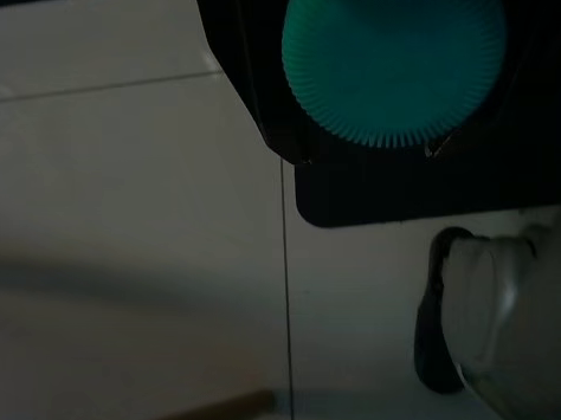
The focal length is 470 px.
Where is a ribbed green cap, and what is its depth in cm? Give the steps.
Position in the image: (394, 30)
Edge pixels: (283, 36), (507, 36)
Apparent span = 507 - 283 = 224 px
Actual span ≈ 3.3 cm
Depth = focal length · actual span / apparent span = 470 · 3.3 / 224 = 6.9 cm
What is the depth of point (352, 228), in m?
0.628
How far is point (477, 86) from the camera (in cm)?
7.3
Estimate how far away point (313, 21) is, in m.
0.067
